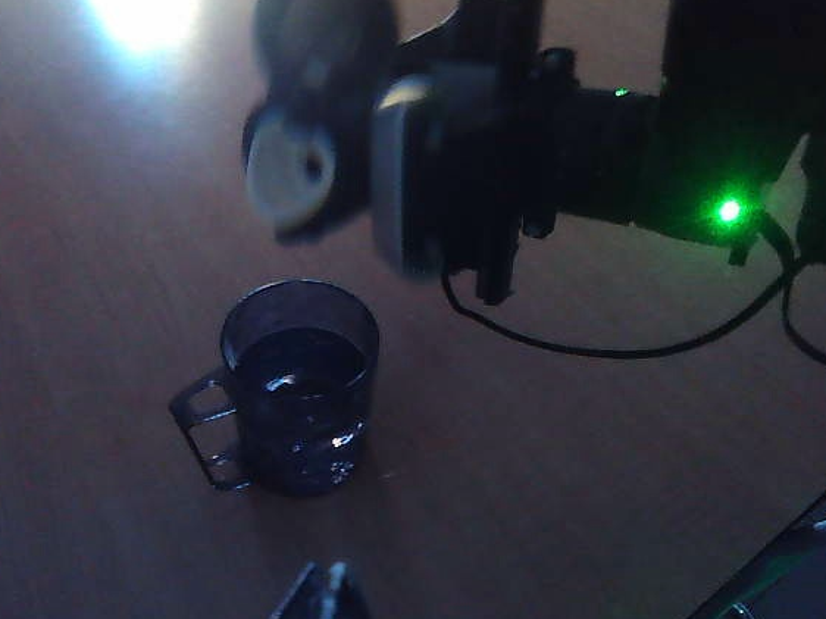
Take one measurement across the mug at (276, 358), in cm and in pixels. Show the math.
True size ~ 11.0 cm
Opposite edges: (258, 482), (288, 281)
Size in pixels = sqrt((288 - 258)**2 + (482 - 281)**2) = 203 px
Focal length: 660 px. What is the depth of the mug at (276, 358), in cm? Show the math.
Distance = focal length * true size / size in pixels = 660 * 11.0 / 203 = 35.8 cm
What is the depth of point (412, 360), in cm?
43.7
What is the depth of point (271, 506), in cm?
36.2
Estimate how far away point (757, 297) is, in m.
0.505
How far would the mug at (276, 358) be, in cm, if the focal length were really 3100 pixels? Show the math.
Distance = focal length * true size / size in pixels = 3100 * 11.0 / 203 = 168.0 cm
